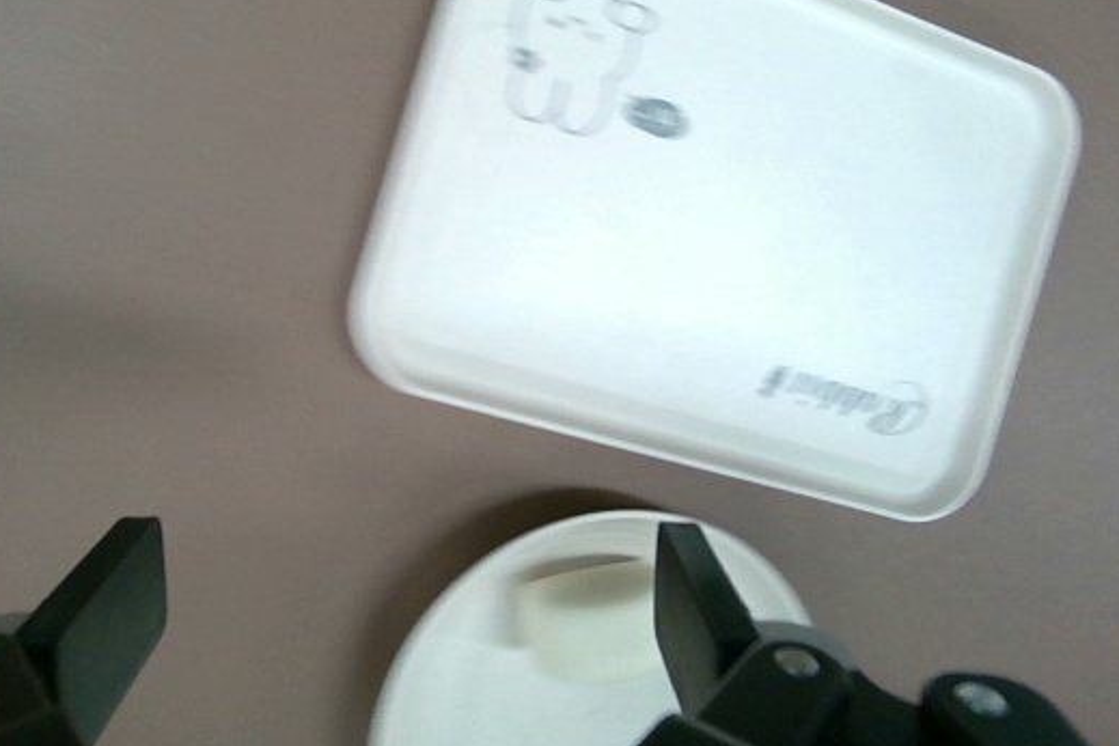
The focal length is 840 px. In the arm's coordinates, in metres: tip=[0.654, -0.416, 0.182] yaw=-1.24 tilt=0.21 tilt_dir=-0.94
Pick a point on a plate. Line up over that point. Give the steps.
Plate: at (479, 686)
Going straight down, the gripper lands at: (348, 398)
Offset right in the picture ≈ 0.051 m
Offset up in the picture ≈ -0.124 m
Picture right, in the arm's axes = (cos(yaw), sin(yaw)) = (cos(-1.24), sin(-1.24)) = (0.325, -0.946)
Picture up, in the arm's axes = (-sin(yaw), cos(yaw)) = (0.946, 0.325)
Move = offset right × picture right + offset up × picture up = 0.051 × (0.325, -0.946) + (-0.124) × (0.946, 0.325) = (-0.101, -0.089) m
New position = tip + move = (0.654, -0.416) + (-0.101, -0.089) = (0.553, -0.505) m
Distance to move = √((-0.101)² + (-0.089)²) = 0.135 m
Already lined up (within 0.02 m)? 0.135 ≥ 0.02, so no
